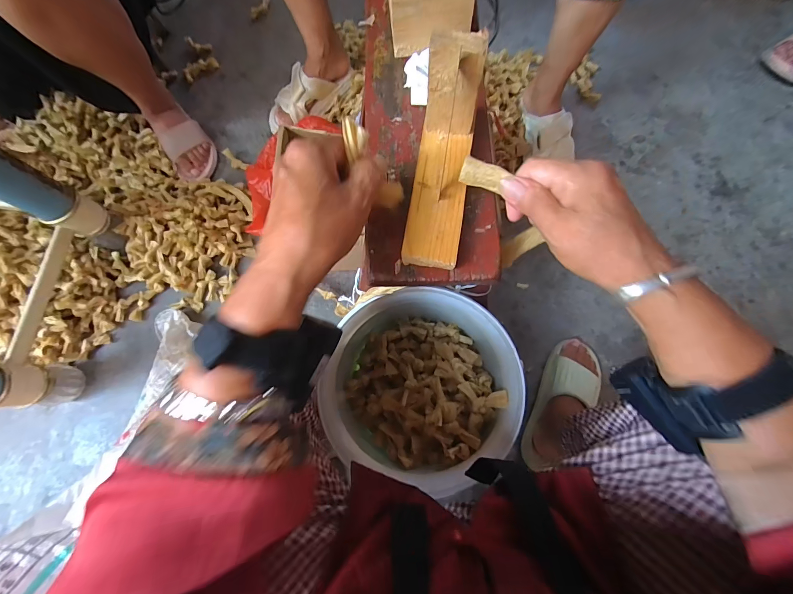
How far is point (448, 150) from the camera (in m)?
0.226
